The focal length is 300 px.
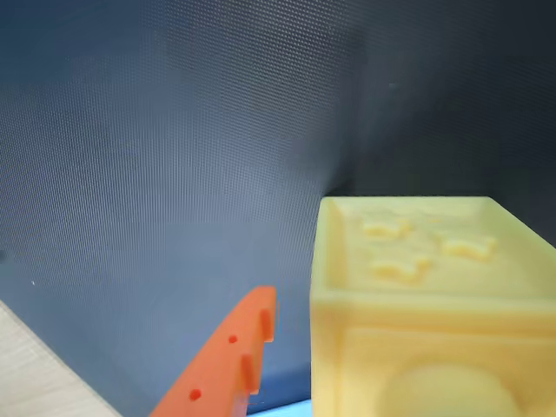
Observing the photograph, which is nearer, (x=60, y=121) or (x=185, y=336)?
(x=60, y=121)

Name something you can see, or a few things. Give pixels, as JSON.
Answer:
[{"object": "block", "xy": [417, 305]}]

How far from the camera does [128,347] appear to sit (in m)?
0.245

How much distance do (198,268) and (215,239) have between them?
27 mm

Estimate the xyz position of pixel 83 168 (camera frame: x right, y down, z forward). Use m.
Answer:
(-0.105, -0.024, 0.166)

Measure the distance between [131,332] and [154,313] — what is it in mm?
33

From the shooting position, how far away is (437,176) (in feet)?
0.505

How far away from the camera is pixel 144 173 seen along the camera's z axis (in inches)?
6.48

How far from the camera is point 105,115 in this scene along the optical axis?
0.150 meters

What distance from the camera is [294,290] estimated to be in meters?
0.201

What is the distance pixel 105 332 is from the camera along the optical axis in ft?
0.779

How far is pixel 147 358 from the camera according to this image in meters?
0.251

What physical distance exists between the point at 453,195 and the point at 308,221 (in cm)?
7.7

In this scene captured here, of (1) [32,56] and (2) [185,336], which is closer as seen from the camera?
(1) [32,56]

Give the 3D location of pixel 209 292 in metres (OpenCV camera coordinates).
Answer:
(-0.046, 0.055, 0.207)

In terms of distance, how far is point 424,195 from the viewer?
16.0 centimetres

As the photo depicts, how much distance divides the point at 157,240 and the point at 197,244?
0.025 metres
